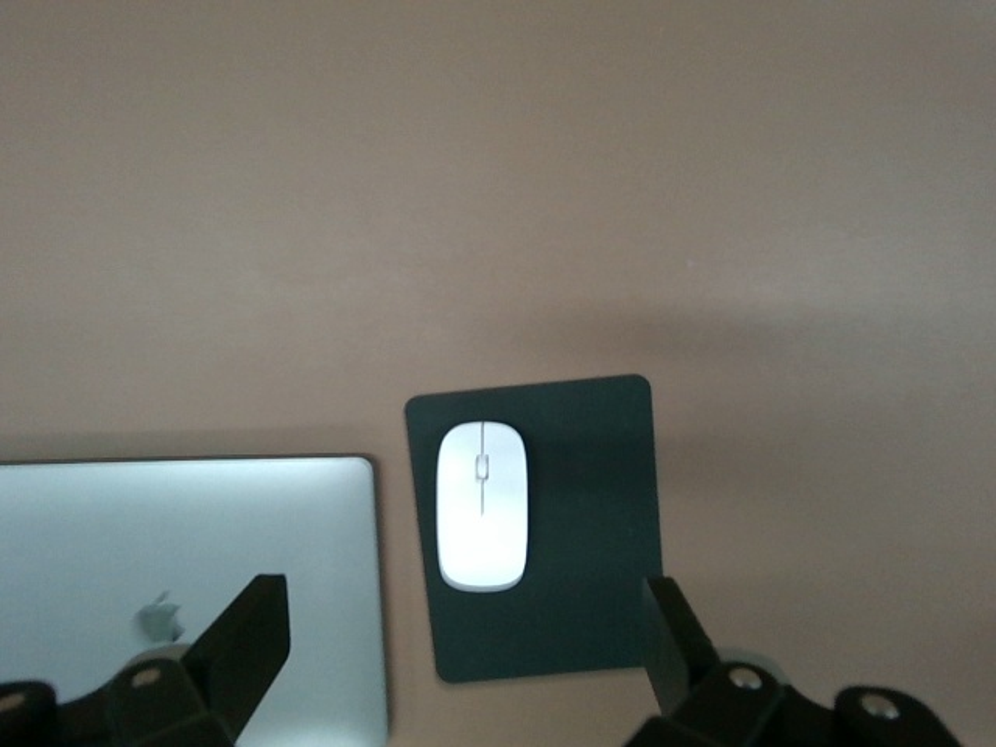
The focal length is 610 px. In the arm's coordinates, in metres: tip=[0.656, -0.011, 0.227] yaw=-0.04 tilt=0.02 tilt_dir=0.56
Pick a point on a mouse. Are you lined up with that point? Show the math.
Mouse: at (483, 470)
Going straight down, the gripper lands at: (482, 447)
Offset right in the image ≈ 0.000 m
Offset up in the image ≈ -0.015 m
Image right, in the arm's axes = (cos(yaw), sin(yaw)) = (cos(-0.04), sin(-0.04)) = (0.999, -0.040)
Image up, in the arm's axes = (-sin(yaw), cos(yaw)) = (0.040, 0.999)
Move = offset right × image right + offset up × image up = 0.000 × (0.999, -0.040) + (-0.015) × (0.040, 0.999) = (-0.001, -0.015) m
Goal = tip + move = (0.656, -0.011) + (-0.001, -0.015) = (0.655, -0.026) m
Distance to move = √((-0.001)² + (-0.015)²) = 0.015 m
Lined up (within 0.02 m)? 0.015 < 0.02, so yes
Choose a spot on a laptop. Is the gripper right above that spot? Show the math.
Laptop: at (126, 553)
Going straight down, the gripper lands at: (482, 447)
Offset right in the image ≈ -0.242 m
Offset up in the image ≈ -0.067 m
Image right, in the arm's axes = (cos(yaw), sin(yaw)) = (cos(-0.04), sin(-0.04)) = (0.999, -0.040)
Image up, in the arm's axes = (-sin(yaw), cos(yaw)) = (0.040, 0.999)
Move = offset right × image right + offset up × image up = -0.242 × (0.999, -0.040) + (-0.067) × (0.040, 0.999) = (-0.244, -0.057) m
Goal = tip + move = (0.656, -0.011) + (-0.244, -0.057) = (0.412, -0.068) m
Distance to move = √((-0.244)² + (-0.057)²) = 0.251 m
Lined up (within 0.02 m)? 0.251 ≥ 0.02, so no
